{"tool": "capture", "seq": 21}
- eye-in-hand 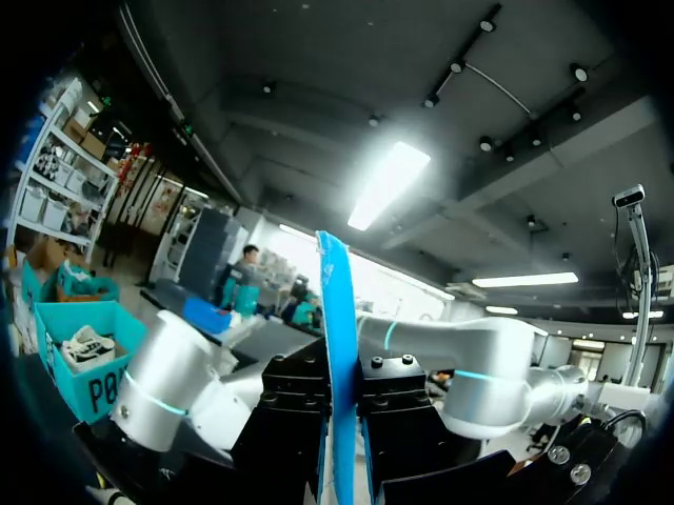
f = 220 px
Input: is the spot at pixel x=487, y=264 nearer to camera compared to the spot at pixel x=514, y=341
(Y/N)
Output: N
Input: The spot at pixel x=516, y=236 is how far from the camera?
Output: 2.44 m
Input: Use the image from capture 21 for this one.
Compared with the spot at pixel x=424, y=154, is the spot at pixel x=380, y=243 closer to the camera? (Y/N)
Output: N
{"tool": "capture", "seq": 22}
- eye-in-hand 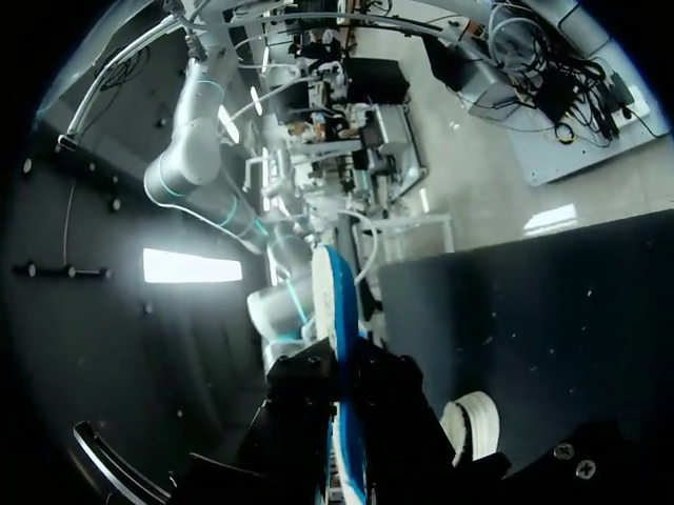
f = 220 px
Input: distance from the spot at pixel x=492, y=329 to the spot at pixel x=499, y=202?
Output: 0.99 m
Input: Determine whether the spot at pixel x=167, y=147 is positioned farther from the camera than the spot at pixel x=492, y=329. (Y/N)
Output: Y
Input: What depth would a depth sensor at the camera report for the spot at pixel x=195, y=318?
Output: 2.79 m
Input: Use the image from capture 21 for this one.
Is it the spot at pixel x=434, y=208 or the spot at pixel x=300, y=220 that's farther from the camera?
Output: The spot at pixel x=300, y=220
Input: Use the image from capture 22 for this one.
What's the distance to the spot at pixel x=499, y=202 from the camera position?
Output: 0.89 m
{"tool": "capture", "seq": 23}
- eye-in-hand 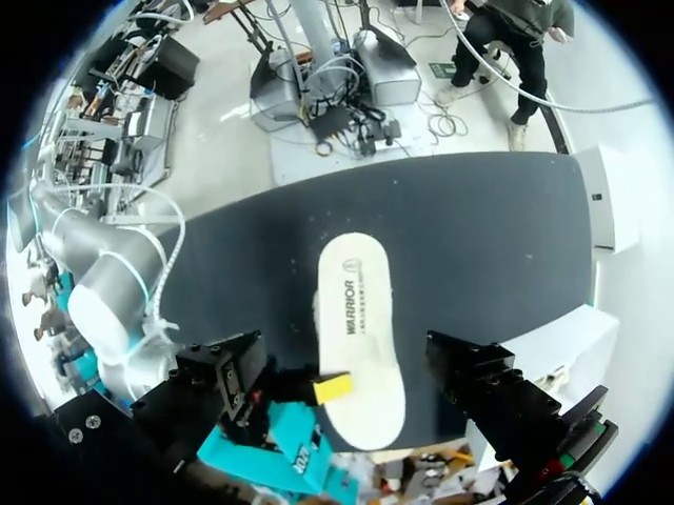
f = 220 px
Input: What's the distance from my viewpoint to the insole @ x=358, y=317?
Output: 0.20 m
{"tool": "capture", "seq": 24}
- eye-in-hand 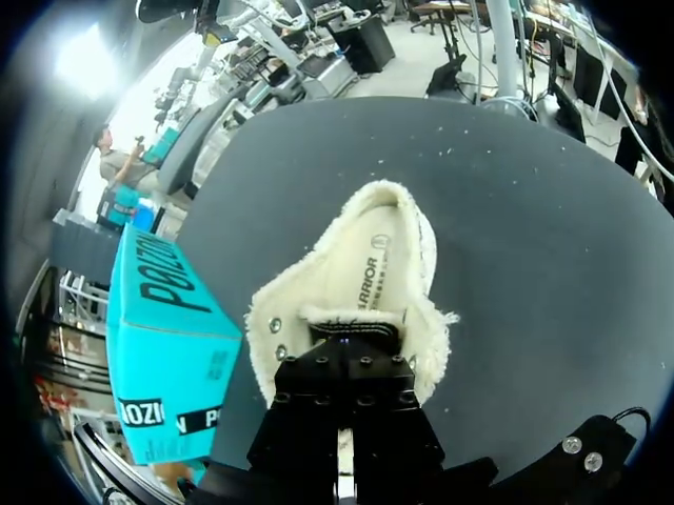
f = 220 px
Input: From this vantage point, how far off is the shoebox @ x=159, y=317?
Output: 0.16 m
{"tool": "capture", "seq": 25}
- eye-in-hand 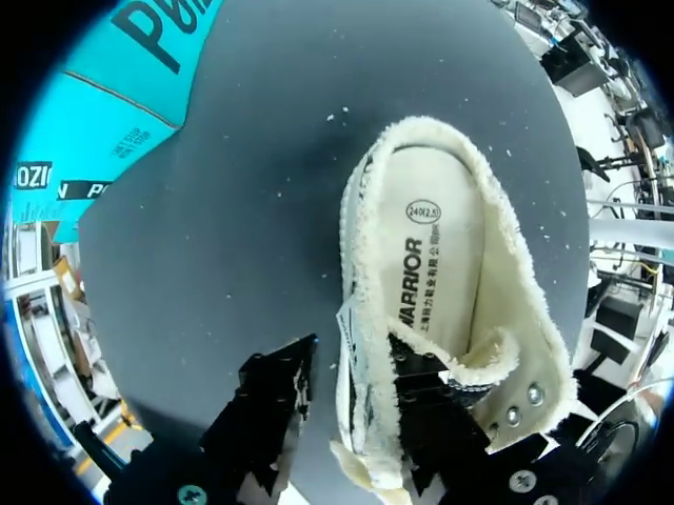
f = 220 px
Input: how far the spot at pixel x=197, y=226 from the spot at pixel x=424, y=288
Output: 0.15 m
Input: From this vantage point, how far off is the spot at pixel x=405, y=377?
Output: 0.07 m
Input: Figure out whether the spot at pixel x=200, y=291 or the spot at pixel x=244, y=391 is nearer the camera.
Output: The spot at pixel x=244, y=391
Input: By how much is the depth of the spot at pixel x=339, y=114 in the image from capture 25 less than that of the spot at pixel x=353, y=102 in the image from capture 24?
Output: 0.17 m
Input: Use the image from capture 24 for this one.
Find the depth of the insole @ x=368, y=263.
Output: 0.16 m
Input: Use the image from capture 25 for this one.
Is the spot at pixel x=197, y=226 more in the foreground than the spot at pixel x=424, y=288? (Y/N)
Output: N
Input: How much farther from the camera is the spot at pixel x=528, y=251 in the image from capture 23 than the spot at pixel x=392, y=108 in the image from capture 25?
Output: 0.20 m
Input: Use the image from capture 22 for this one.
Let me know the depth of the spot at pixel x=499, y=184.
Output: 0.86 m
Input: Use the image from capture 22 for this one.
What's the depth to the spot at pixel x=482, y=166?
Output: 0.95 m
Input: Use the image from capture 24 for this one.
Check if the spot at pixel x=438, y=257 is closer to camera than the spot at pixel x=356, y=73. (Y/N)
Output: Y
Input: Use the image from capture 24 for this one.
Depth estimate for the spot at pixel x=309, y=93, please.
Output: 1.55 m
